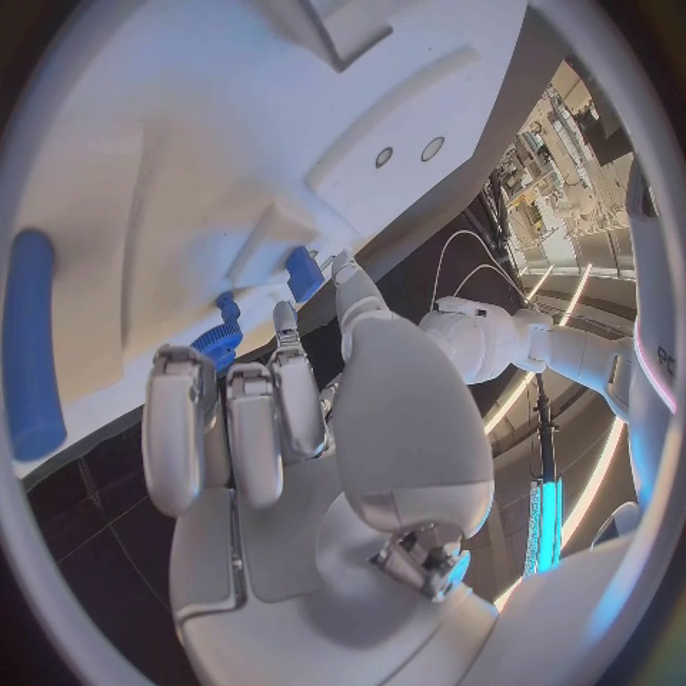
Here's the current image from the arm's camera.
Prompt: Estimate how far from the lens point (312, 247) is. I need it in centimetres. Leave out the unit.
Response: 14.2

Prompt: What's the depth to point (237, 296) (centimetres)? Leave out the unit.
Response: 14.0

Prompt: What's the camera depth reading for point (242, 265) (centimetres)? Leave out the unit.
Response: 10.4

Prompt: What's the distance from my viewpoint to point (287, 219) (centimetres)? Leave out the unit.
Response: 9.8

